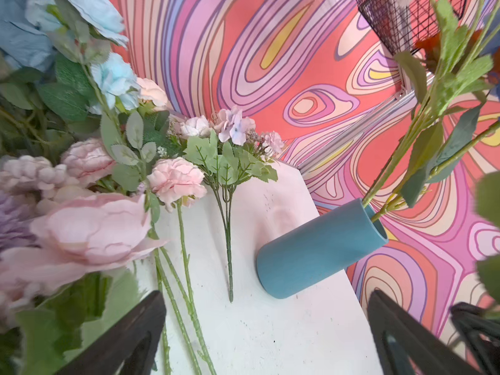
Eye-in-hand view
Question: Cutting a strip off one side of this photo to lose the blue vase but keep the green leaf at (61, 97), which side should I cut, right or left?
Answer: right

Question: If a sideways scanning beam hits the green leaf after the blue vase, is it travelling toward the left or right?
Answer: left

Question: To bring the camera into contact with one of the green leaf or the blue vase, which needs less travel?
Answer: the green leaf

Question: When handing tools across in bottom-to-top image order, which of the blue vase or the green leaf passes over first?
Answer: the blue vase

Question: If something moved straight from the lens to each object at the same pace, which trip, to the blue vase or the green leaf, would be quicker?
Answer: the green leaf

